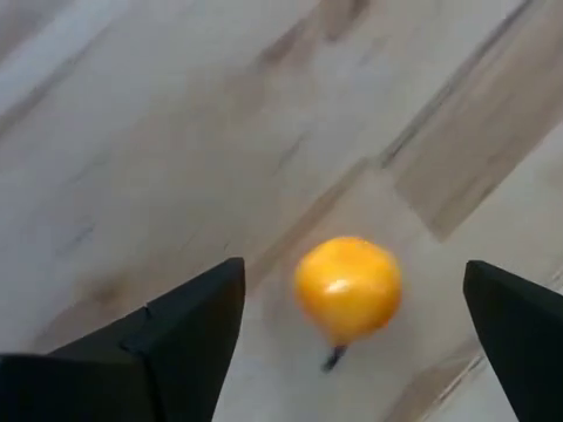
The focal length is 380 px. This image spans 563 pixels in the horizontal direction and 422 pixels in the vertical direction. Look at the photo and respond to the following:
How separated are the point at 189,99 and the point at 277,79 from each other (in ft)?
0.089

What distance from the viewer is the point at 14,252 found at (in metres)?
0.117

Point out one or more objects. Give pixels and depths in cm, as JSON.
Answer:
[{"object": "small orange fruit", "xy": [346, 287], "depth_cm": 10.1}]

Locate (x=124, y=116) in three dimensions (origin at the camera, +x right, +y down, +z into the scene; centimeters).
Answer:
(-4.5, -2.7, 11.5)

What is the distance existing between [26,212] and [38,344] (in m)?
0.040

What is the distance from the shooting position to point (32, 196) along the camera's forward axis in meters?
0.116

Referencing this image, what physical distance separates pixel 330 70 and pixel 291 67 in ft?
0.040

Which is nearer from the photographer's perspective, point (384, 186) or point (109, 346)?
point (109, 346)

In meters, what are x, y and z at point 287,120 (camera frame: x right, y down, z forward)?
(0.002, -0.029, 0.120)

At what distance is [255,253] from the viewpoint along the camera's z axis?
0.124 meters

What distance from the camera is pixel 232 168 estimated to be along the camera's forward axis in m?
0.120

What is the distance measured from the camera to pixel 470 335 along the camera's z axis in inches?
5.37

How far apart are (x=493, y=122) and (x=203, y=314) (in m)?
0.115

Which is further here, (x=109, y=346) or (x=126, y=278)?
(x=126, y=278)

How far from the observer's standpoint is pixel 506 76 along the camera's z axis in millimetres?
126

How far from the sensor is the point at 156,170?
0.118 m

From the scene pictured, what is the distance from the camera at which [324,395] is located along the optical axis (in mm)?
133

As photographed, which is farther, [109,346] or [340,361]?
[340,361]
